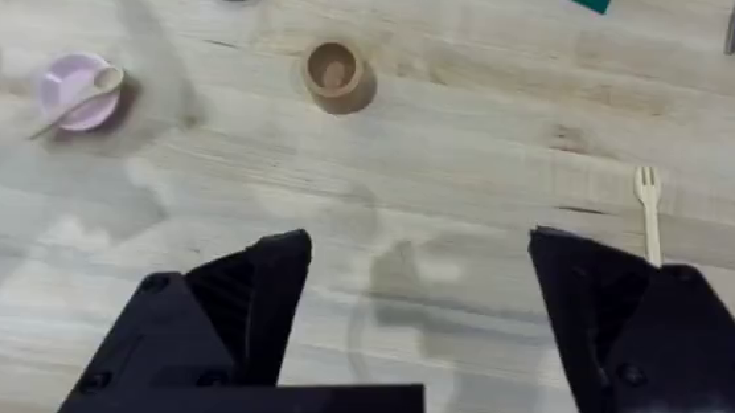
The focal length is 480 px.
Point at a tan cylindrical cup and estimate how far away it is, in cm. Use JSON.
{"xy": [339, 76], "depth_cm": 46.8}
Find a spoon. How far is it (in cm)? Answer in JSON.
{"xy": [107, 81], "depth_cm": 47.0}
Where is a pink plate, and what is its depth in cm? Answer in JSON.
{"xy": [69, 74], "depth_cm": 47.7}
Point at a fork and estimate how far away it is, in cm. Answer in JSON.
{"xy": [647, 182], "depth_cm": 49.6}
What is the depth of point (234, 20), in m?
0.495
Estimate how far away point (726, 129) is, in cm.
51.0
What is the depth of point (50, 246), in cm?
46.7
